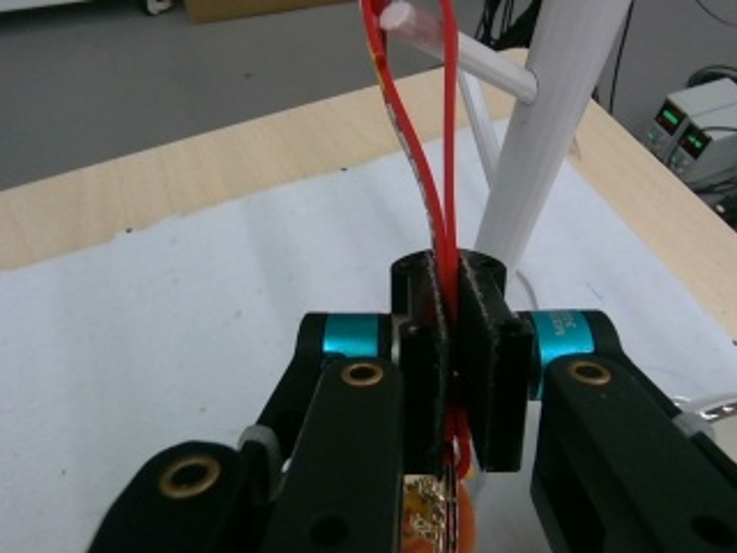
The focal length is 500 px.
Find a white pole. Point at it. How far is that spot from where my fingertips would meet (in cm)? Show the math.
Where the fingertips would meet: pixel (430, 305), depth ≈ 11.2 cm
White pole: pixel (579, 24), depth ≈ 12.2 cm
Forward = object depth - fingertip depth = 12.2 - 11.2 = 1.0 cm
Right of the fingertips ≈ 3.7 cm
Down from the fingertips ≈ -6.8 cm
Total distance = √(forward² + right² + down²) = √(1.0² + 3.7² + (-6.8)²) = 7.8 cm
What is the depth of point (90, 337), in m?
0.24
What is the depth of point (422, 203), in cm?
29.6
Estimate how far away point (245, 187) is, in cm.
31.9
